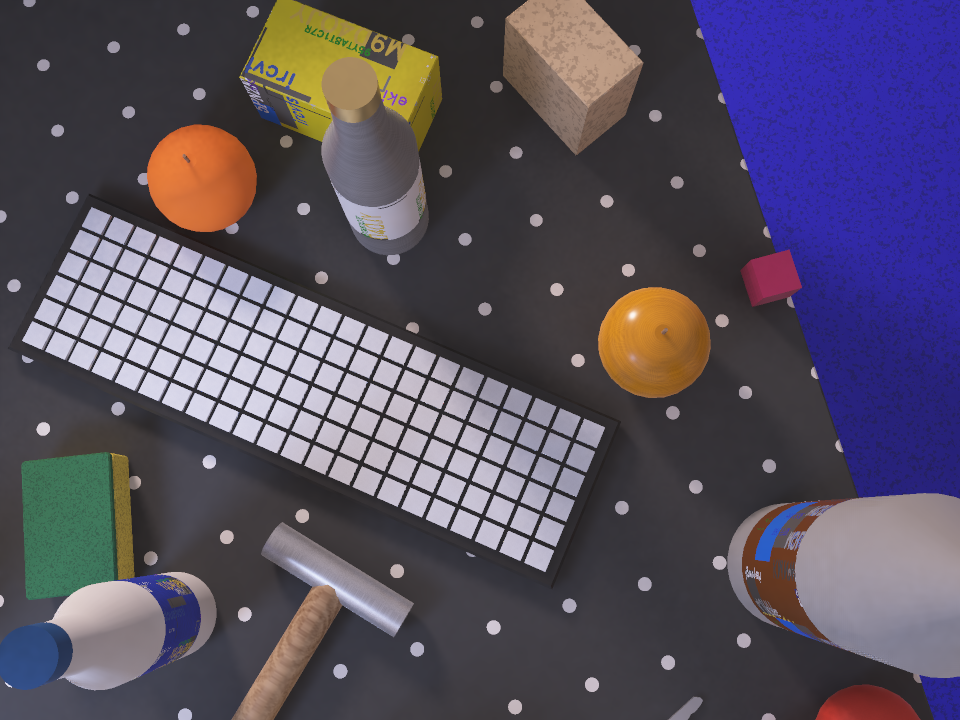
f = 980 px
Depth ordering question: the bottle at <372, 161> in front of the surface at <158, 175> relative to the camera? Yes or no?
yes
The surface at <561, 118> — depth (centimetres)?
72.9cm
What's the range from the camera to the sponge at <76, 523> (centimetres)?
67.5cm
Checking: how far is the sponge at <76, 523> from the bottle at <372, 161> (centimetres)?
32.7cm
Which one is closer up, the surface at <876, 270> or the box at <312, 48>?
the box at <312, 48>
If I drew a straight line from the surface at <876, 270> to the box at <312, 48>, how long would it be (centimetres)?
100.3cm
distance camera the surface at <730, 215>
I need it in centimetres.
75.1cm
